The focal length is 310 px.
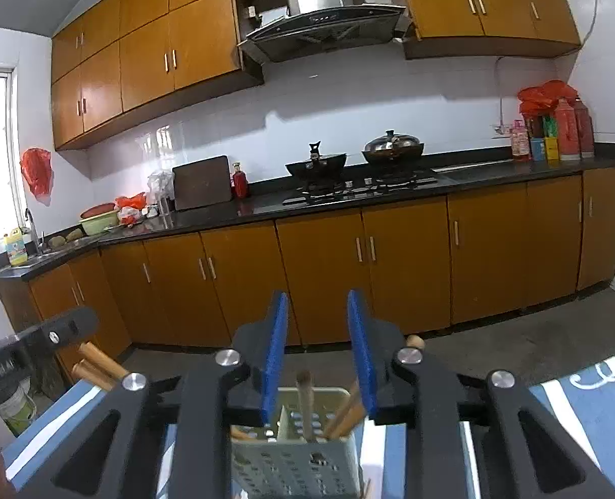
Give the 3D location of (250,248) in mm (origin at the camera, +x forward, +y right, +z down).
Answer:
(1402, -257, -3)

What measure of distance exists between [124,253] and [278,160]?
1.06 metres

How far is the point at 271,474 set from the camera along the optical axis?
236mm

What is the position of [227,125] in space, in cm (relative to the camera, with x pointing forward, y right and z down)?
(180.2, -51.3, -77.0)

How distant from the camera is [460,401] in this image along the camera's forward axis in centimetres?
6.3

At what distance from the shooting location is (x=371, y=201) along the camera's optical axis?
1260 mm

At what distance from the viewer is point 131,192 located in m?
2.05

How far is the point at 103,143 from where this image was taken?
1.97 meters

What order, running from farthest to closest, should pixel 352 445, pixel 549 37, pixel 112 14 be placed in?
pixel 112 14 > pixel 549 37 > pixel 352 445

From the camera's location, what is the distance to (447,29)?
1.13 m

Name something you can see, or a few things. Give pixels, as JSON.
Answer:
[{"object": "chopstick", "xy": [304, 404]}]

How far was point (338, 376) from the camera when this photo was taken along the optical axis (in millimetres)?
1337

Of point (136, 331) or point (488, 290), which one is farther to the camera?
point (136, 331)

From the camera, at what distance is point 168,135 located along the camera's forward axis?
1.88 m

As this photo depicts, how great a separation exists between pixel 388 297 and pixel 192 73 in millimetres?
1515

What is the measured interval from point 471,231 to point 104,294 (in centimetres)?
198.9

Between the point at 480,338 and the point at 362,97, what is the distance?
57.75 inches

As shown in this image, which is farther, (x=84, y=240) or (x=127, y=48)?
(x=84, y=240)
